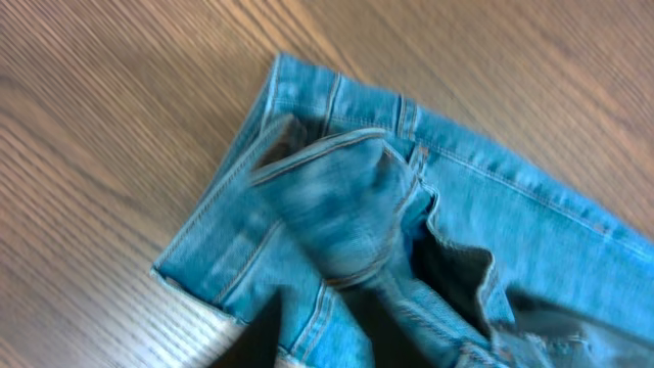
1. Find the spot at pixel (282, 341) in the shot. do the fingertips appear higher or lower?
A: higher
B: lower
A
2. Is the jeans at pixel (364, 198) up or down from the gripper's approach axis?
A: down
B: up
A
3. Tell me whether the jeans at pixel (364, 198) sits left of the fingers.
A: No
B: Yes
A
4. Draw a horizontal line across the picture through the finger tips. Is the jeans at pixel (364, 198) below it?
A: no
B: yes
A
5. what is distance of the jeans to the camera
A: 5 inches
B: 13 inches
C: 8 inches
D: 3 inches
C
